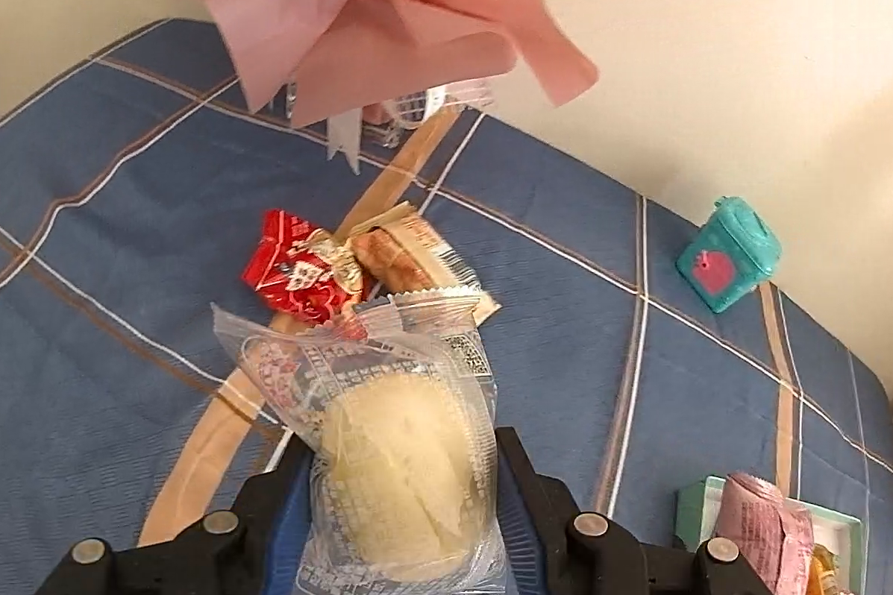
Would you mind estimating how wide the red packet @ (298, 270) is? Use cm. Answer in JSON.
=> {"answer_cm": 6.6}
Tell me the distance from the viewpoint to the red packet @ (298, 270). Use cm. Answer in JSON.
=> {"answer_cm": 23.8}
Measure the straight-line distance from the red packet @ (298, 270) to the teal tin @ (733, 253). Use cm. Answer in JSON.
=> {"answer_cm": 37.1}
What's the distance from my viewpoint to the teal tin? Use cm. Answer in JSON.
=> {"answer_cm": 33.3}
